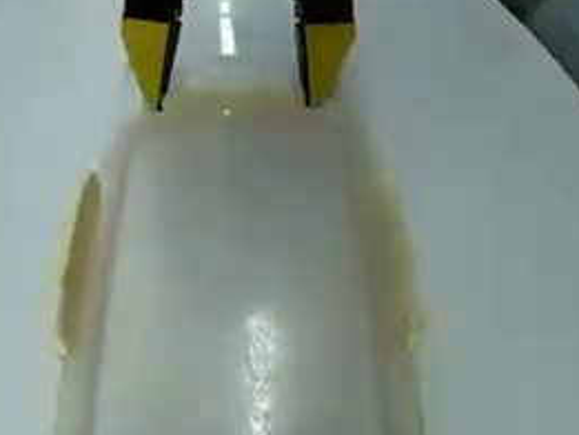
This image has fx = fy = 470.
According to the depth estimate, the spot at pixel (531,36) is 31.9 centimeters from the camera.
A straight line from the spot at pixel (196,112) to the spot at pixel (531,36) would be 27.2 centimeters long.
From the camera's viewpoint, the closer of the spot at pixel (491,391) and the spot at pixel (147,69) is the spot at pixel (491,391).
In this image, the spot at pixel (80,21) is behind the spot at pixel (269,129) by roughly 8.0 centimeters.
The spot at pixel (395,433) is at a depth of 12.9 centimeters.
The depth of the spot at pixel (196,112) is 21.7 centimeters.
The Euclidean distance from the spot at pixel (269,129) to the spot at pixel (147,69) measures 5.9 centimeters.
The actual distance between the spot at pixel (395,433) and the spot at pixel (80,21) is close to 31.5 centimeters.
